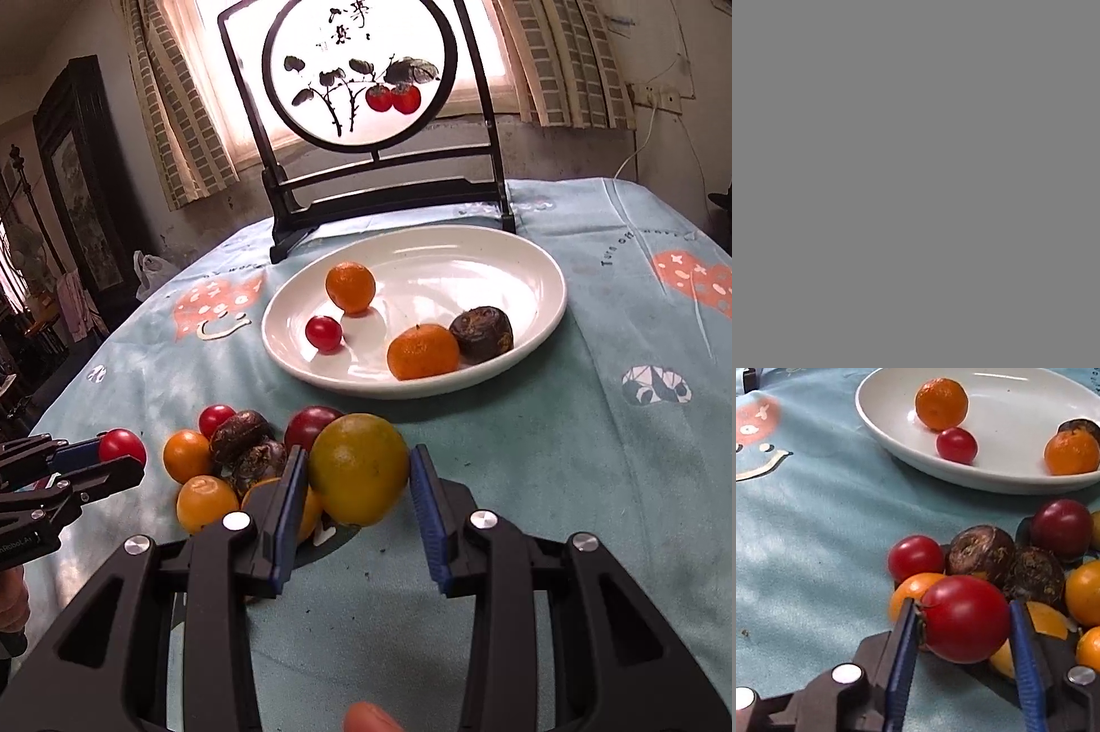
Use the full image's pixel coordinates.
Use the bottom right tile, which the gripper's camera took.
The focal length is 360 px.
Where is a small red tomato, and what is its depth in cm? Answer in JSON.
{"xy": [956, 445], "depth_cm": 26.0}
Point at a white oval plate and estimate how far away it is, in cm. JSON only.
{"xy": [1010, 377], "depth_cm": 40.8}
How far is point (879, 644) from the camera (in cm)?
9.2
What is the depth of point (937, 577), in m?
0.166
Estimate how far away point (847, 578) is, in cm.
19.4
